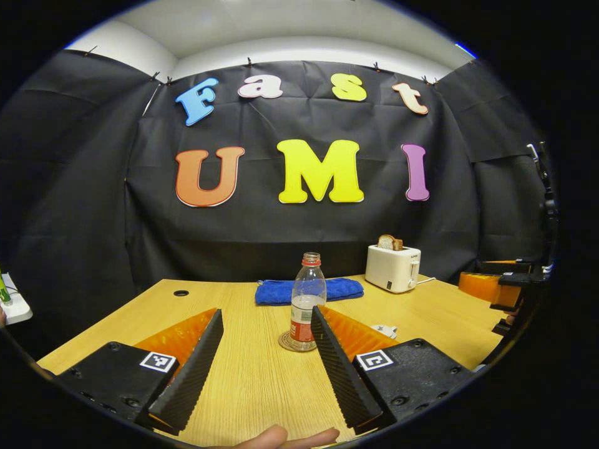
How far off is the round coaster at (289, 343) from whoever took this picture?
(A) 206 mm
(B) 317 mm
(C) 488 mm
B
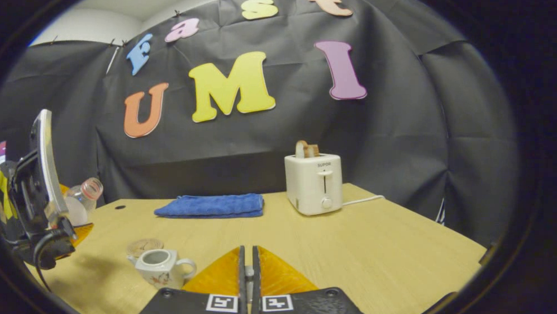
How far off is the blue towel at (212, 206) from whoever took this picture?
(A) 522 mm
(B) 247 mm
A
